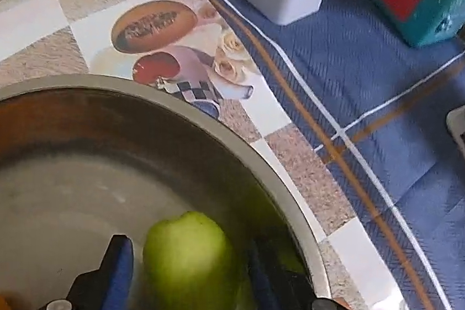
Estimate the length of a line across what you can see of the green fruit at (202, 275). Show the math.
True span ≈ 3.4 cm
Opposite edges: (152, 293), (240, 263)
Apparent span = sqrt((240 - 152)^2 + (293 - 263)^2) = 93 px
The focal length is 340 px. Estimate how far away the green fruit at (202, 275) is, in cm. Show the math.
Depth = focal length * true span / apparent span = 340 * 3.4 / 93 = 12.4 cm
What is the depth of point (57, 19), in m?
0.20
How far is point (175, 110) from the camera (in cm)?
14.8
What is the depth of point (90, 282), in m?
0.09
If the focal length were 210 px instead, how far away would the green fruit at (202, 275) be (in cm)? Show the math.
Depth = focal length * true span / apparent span = 210 * 3.4 / 93 = 7.7 cm
